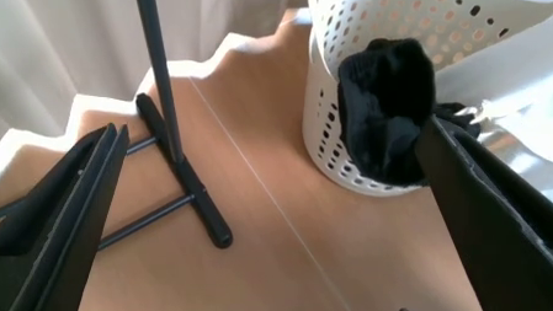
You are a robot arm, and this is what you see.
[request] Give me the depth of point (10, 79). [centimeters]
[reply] 64.1 cm
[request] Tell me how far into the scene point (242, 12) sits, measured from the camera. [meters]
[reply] 0.960 m
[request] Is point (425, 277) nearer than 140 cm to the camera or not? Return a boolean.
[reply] true
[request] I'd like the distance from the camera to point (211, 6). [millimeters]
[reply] 856 mm
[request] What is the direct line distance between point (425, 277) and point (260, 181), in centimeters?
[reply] 38.7 cm
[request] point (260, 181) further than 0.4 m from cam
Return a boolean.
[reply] true
